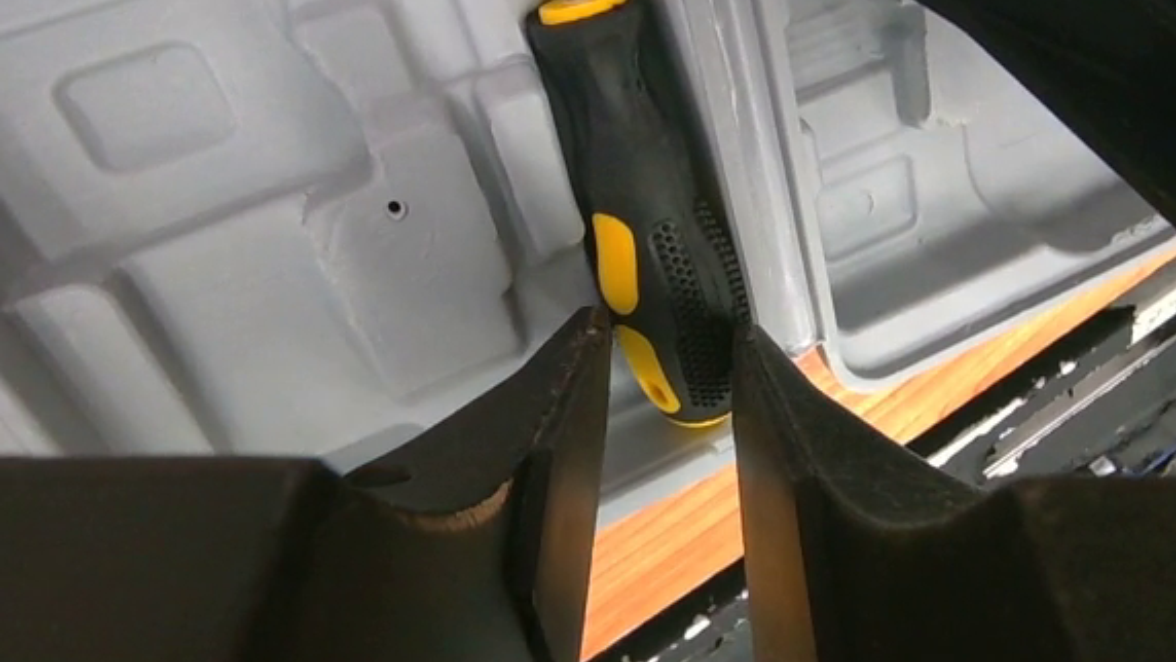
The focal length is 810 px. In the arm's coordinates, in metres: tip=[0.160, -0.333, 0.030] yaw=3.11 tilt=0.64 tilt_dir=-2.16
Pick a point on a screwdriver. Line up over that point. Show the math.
Screwdriver: at (665, 262)
Going straight down, the gripper lands at: (666, 333)
Error right in the image ≈ -0.003 m
Error up in the image ≈ 0.016 m
Image right, in the arm's axes = (cos(yaw), sin(yaw)) = (cos(3.11), sin(3.11)) = (-1.000, 0.032)
Image up, in the arm's axes = (-sin(yaw), cos(yaw)) = (-0.032, -1.000)
Move = error right · image right + error up · image up = -0.003 · (-1.000, 0.032) + 0.016 · (-0.032, -1.000) = (0.002, -0.016) m
Goal = tip + move = (0.160, -0.333) + (0.002, -0.016) = (0.162, -0.349) m
Length of the move = √(0.002² + (-0.016)²) = 0.016 m
Lined up to begin with (within 0.02 m)? 0.016 < 0.02, so yes
